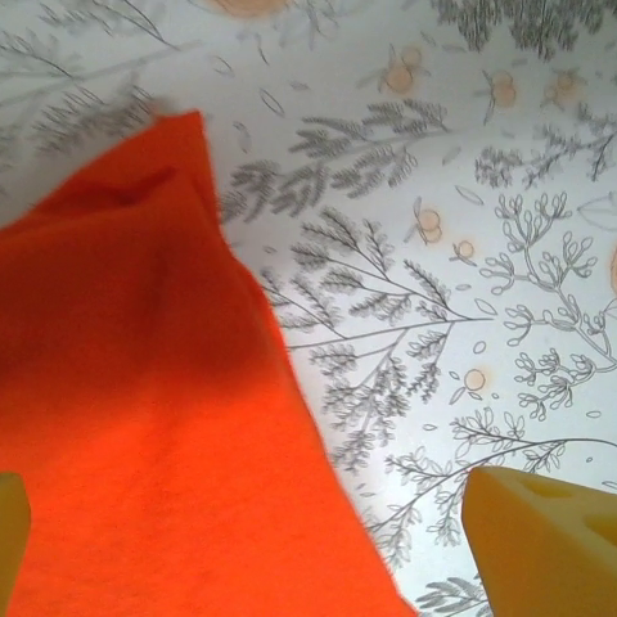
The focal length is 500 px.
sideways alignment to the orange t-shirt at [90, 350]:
Left: 2 inches.
